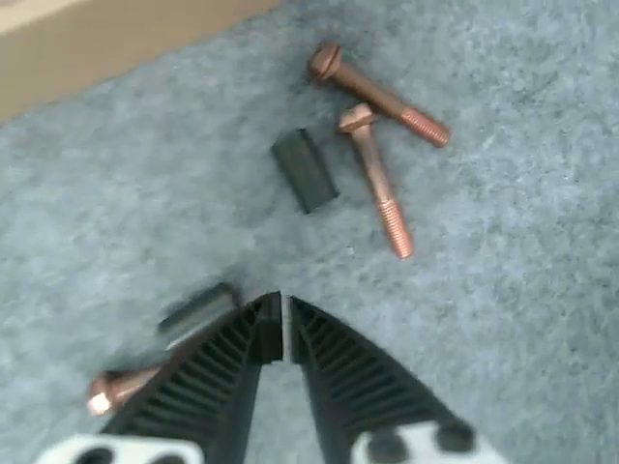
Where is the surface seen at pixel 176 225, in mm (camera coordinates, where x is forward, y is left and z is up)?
(200, 60, 3)

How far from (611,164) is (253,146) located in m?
0.187

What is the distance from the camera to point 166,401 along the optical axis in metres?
0.087

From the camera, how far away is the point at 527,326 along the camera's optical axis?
23.1 centimetres

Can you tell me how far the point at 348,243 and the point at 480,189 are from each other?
7.2cm

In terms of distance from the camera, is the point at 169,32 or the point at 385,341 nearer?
the point at 169,32

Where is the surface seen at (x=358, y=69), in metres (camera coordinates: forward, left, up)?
(0.206, -0.024, 0.077)

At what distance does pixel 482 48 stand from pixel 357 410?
0.634 feet

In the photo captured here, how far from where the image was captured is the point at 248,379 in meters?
0.102

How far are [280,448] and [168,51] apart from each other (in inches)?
7.63

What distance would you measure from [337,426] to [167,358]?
0.141m

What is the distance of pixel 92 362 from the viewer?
19.9 cm

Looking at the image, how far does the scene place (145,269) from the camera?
0.199 m

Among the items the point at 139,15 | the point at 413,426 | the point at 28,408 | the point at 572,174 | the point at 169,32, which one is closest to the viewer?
the point at 413,426

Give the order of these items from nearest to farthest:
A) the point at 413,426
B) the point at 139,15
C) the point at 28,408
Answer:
1. the point at 413,426
2. the point at 139,15
3. the point at 28,408

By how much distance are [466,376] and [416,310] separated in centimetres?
4.6

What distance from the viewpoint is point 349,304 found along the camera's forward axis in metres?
0.215

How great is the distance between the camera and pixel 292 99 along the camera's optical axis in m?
0.203

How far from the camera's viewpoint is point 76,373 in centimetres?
19.8

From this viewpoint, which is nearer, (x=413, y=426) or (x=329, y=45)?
(x=413, y=426)

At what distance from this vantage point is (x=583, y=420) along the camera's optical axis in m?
0.241

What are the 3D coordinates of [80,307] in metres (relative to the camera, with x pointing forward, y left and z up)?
(0.196, 0.102, -0.034)
